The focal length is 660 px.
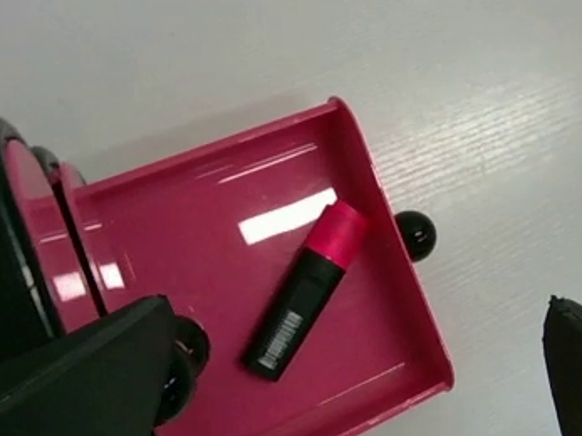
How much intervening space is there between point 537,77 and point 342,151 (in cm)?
14.6

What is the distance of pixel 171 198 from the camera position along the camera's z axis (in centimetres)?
37.3

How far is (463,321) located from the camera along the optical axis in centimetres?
39.7

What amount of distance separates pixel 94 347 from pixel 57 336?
0.087m

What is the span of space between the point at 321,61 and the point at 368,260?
123mm

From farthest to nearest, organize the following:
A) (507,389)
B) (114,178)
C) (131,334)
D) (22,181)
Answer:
(507,389), (114,178), (22,181), (131,334)

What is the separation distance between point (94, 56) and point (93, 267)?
0.172m

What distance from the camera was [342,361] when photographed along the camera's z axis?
1.250 feet

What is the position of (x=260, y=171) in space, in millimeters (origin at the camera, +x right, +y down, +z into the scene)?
(-16, -26, 383)

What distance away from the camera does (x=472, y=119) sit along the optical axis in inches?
16.03

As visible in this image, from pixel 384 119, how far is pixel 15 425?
33.4 cm

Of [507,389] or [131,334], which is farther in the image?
[507,389]

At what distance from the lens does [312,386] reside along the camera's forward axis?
0.377m

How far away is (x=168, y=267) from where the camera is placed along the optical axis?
1.215ft

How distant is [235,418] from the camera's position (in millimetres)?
369

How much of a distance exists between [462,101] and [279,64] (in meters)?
0.116

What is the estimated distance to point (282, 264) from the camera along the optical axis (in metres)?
0.380

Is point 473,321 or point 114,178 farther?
point 473,321

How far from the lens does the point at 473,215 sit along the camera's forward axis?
0.403 metres

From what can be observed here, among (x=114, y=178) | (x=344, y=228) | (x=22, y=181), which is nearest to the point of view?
(x=22, y=181)

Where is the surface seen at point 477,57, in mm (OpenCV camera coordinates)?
(119, -103, 411)

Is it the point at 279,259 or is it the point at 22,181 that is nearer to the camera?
the point at 22,181

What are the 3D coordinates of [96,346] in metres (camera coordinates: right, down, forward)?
(-0.033, 0.022, 0.118)
